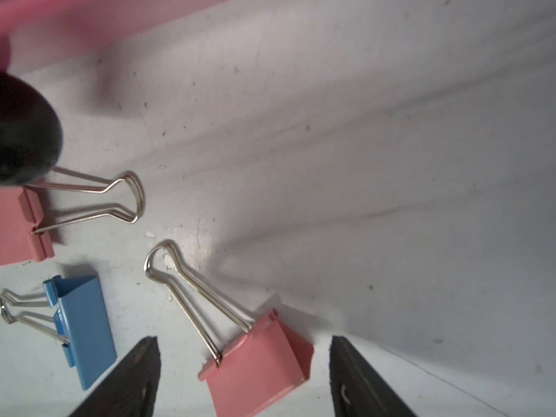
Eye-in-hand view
Checking the spot at (x=474, y=36) against the salmon clip located at (x=255, y=367), the one with less depth is the spot at (x=474, y=36).
The spot at (x=474, y=36) lies at a distance from the salmon clip located at (x=255, y=367) of about 126 millimetres.
The range from the camera to the spot at (x=405, y=91) is 84 millimetres.
Looking at the spot at (x=123, y=65) and the spot at (x=46, y=209), the camera sits closer to the spot at (x=123, y=65).
Checking the spot at (x=192, y=145) against the spot at (x=312, y=395), the one with less depth is the spot at (x=192, y=145).
Along the camera's viewing axis, the spot at (x=136, y=212) is 105 millimetres out.
The straight-line distance between the spot at (x=136, y=212) and the spot at (x=405, y=91) is 111 millimetres.
